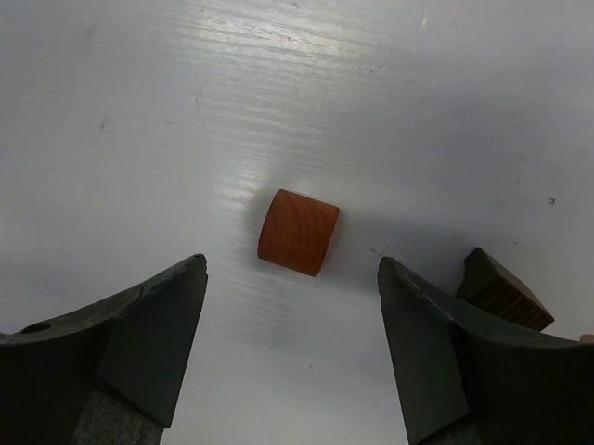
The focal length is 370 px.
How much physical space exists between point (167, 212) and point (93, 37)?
0.280ft

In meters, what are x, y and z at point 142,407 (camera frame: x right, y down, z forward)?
(-0.042, 0.049, 0.094)

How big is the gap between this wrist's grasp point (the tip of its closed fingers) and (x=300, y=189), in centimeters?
3.8

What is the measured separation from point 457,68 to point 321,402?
0.183 meters

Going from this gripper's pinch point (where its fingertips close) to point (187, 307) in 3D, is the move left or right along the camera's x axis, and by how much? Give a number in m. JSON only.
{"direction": "left", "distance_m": 0.036}

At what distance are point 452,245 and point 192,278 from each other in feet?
0.373

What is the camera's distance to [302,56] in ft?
0.496

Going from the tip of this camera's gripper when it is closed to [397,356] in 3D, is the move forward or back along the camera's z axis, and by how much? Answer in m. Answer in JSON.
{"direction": "back", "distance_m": 0.029}

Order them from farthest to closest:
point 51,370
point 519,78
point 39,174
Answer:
1. point 39,174
2. point 519,78
3. point 51,370

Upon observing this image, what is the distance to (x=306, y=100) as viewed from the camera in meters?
0.156

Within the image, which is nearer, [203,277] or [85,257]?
[203,277]

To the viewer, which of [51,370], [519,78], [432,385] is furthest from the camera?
[519,78]

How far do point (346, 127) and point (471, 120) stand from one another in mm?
51

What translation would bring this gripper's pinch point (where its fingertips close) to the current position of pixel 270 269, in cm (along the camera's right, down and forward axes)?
(-1.2, 0.6, 3.5)

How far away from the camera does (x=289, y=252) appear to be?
0.533 feet

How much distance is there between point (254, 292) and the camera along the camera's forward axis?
190 millimetres

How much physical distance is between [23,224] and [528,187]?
25.6 centimetres

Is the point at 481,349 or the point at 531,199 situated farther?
the point at 531,199

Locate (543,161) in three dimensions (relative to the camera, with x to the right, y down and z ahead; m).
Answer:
(0.099, -0.024, 0.149)

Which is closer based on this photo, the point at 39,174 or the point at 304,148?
the point at 304,148

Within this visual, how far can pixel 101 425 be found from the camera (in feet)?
0.255

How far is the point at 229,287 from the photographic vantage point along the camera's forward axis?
19.2cm

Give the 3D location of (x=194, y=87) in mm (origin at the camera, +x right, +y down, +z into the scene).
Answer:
(-49, -59, 162)

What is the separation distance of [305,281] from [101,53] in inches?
5.62

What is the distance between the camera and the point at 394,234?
16.9cm

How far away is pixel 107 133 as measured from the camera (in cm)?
17.6

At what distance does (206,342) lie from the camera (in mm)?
206
